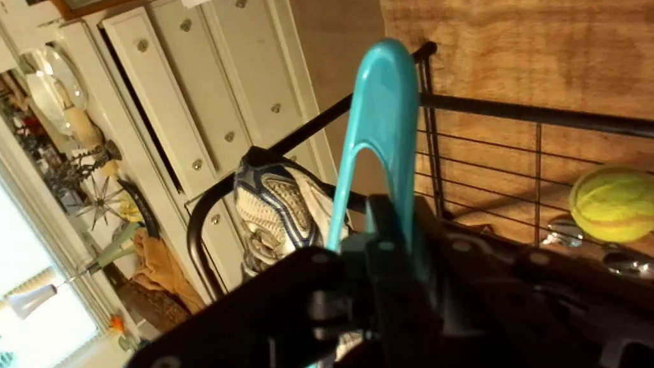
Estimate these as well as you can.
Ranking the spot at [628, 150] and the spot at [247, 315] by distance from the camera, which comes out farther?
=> spot at [628, 150]
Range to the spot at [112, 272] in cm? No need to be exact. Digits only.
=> 207
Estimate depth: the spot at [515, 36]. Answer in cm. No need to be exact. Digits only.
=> 54
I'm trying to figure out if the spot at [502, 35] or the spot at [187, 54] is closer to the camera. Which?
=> spot at [502, 35]
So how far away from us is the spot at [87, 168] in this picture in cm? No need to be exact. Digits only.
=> 170
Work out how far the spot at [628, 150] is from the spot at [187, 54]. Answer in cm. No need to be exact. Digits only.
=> 144
